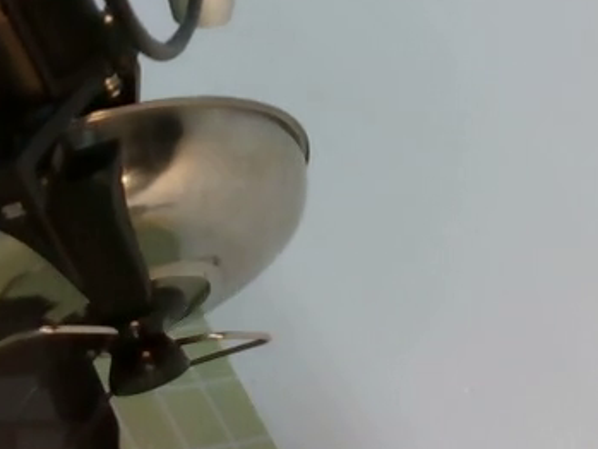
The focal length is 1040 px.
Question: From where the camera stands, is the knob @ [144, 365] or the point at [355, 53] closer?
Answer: knob @ [144, 365]

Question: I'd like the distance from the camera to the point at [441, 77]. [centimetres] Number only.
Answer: 66.4

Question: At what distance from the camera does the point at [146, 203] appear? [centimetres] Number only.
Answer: 42.6

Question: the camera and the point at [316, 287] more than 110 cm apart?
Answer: No

